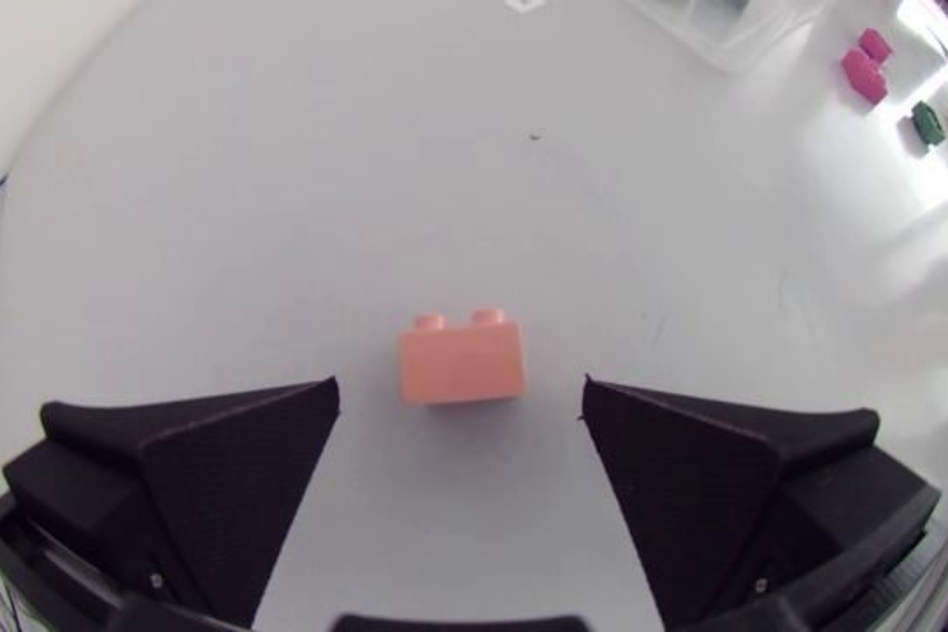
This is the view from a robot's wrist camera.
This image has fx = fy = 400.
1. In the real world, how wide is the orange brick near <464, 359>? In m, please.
~0.019 m
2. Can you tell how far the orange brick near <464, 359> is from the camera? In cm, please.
~9.9 cm
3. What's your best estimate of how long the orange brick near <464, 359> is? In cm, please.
~3.1 cm
